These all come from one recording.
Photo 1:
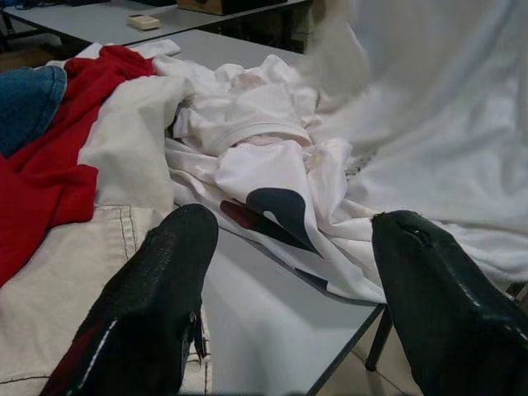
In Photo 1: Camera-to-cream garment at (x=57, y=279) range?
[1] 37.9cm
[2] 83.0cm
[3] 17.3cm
3
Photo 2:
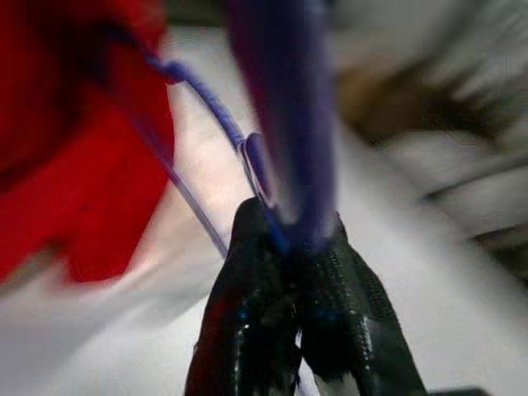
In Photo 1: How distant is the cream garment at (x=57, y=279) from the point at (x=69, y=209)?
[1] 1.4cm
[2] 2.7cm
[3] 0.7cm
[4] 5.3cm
4
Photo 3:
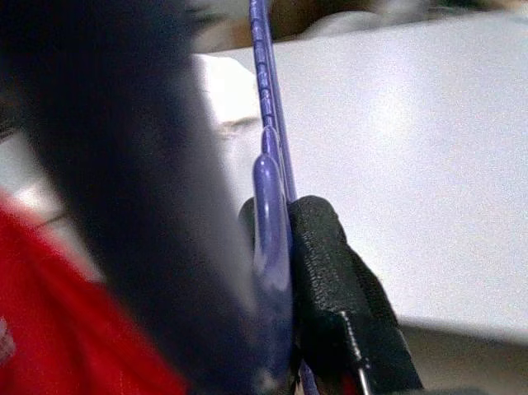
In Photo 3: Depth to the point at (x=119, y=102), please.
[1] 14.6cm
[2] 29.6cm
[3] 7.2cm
3
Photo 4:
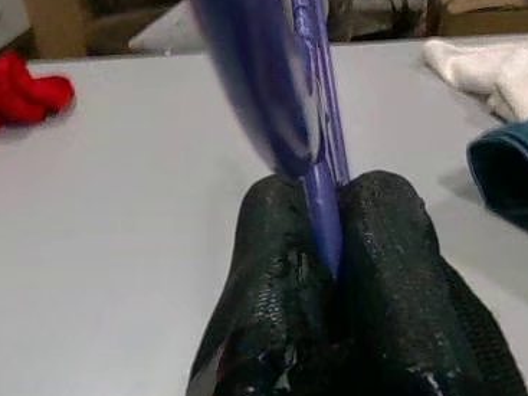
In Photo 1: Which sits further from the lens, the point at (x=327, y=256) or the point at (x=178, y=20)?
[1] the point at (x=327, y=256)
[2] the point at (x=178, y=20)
2
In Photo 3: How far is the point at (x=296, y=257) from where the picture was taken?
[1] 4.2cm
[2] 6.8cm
2
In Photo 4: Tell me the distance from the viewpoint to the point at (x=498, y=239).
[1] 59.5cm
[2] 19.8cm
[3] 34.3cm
3
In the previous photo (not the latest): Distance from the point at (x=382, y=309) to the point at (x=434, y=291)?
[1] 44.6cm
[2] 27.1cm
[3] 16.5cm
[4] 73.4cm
3
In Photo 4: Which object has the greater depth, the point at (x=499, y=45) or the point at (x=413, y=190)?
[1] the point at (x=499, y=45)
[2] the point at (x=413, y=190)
1
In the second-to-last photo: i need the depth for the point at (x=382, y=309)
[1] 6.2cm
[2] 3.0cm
1
